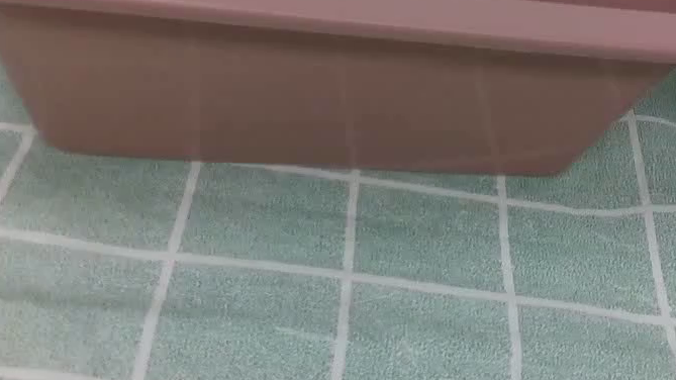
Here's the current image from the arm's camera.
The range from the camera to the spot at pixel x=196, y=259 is 25.0 centimetres.
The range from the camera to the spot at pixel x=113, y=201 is 25.8 centimetres.
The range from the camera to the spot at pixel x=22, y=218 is 25.0 centimetres.
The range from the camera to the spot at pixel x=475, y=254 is 26.4 centimetres.
